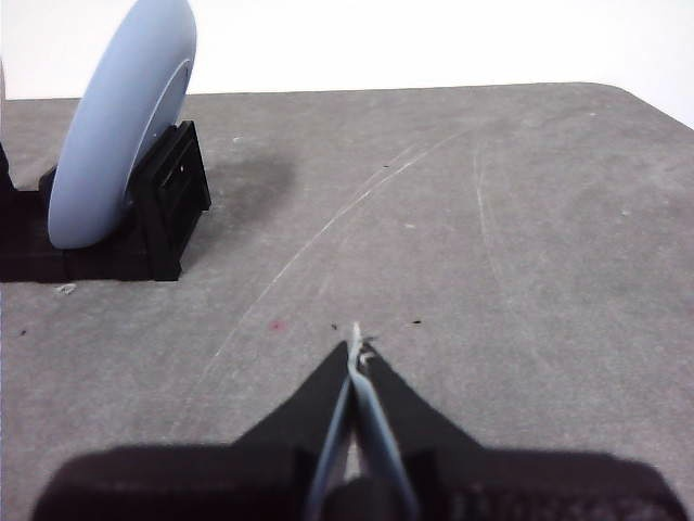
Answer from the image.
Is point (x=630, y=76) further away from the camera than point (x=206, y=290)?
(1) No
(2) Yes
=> 2
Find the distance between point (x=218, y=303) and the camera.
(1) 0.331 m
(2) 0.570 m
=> 1
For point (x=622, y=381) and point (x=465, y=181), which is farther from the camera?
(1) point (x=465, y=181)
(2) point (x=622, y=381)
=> 1
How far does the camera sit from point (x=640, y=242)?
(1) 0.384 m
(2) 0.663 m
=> 1
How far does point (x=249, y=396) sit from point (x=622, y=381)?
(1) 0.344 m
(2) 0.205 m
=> 2
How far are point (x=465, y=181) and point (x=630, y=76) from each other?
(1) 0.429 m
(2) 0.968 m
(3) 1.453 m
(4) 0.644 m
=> 1
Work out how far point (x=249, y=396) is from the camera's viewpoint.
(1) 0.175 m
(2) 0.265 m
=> 2
